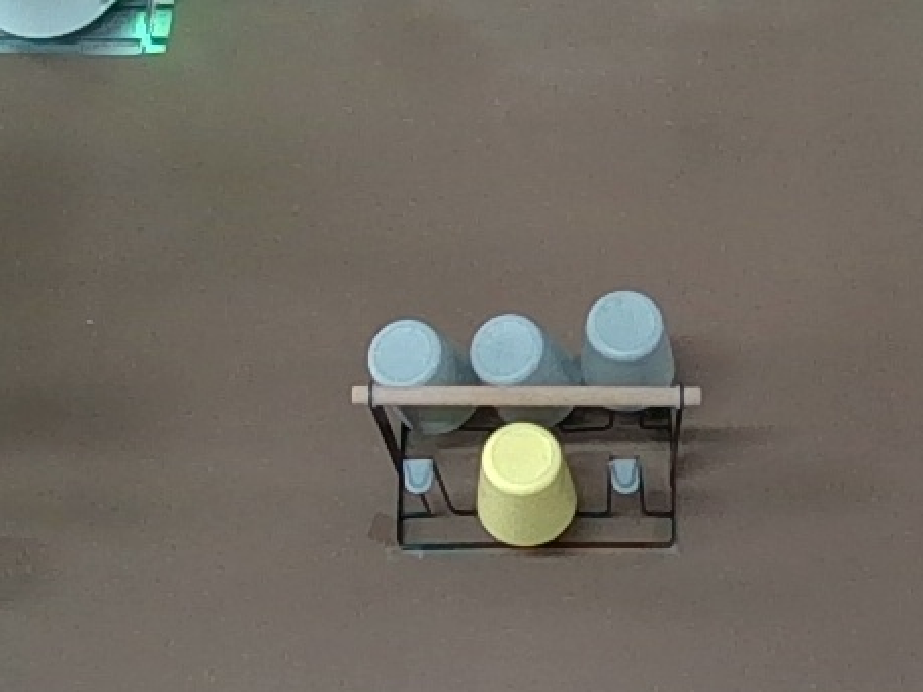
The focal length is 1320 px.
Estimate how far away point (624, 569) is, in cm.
110.1
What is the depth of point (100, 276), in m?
1.189
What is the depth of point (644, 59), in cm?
125.4
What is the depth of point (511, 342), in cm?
98.2
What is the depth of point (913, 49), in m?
1.270
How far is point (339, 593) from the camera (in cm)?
109.8
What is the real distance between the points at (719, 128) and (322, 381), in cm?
43.9
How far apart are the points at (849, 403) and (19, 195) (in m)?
0.780
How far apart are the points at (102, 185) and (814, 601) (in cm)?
75.1
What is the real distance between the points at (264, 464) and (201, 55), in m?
0.427
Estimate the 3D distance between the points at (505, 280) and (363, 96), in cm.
23.9
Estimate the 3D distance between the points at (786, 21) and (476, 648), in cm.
67.3
